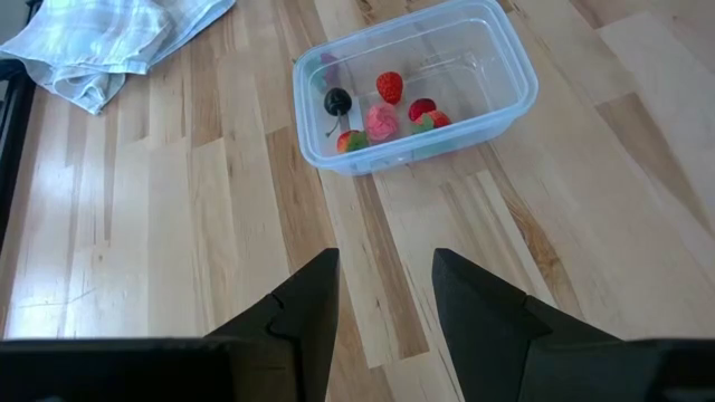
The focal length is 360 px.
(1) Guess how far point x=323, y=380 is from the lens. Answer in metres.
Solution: roughly 0.082 m
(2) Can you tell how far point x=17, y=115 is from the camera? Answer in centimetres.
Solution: roughly 46.3 cm
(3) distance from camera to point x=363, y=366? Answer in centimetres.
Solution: roughly 24.9 cm
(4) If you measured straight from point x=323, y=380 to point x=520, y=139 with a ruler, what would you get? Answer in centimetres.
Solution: roughly 25.7 cm
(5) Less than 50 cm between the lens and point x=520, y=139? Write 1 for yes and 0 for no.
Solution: 1
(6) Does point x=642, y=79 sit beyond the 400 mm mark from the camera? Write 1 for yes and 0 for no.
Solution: 0
